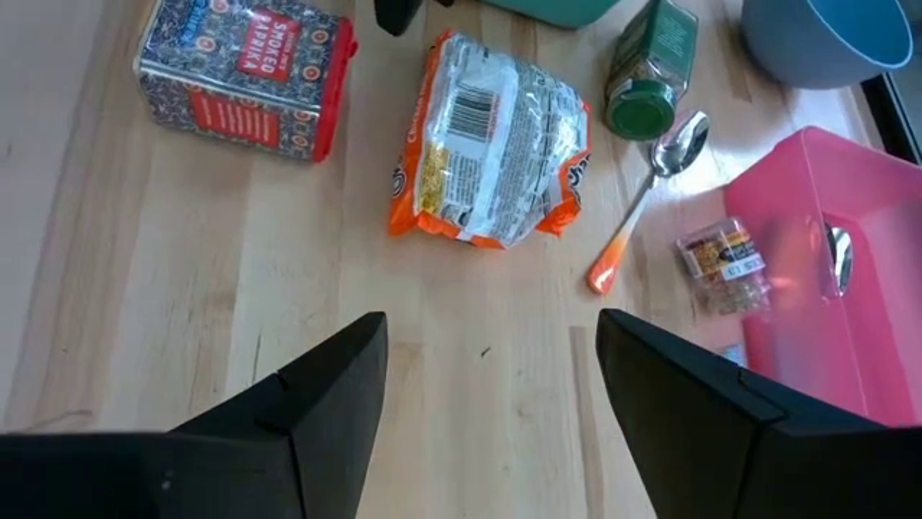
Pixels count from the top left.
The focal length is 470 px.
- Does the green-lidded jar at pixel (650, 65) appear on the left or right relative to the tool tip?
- right
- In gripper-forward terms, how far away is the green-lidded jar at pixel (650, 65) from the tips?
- 9.5 inches
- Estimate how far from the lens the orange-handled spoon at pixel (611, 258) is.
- 11.7 inches
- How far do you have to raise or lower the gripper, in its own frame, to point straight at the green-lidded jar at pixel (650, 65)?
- up: 2.6 inches
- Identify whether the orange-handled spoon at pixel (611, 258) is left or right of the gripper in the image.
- right
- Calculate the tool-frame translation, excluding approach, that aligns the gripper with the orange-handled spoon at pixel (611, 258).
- right: 3.4 inches, then down: 2.0 inches
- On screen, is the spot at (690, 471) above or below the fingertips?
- below
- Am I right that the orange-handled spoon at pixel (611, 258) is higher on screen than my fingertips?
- yes
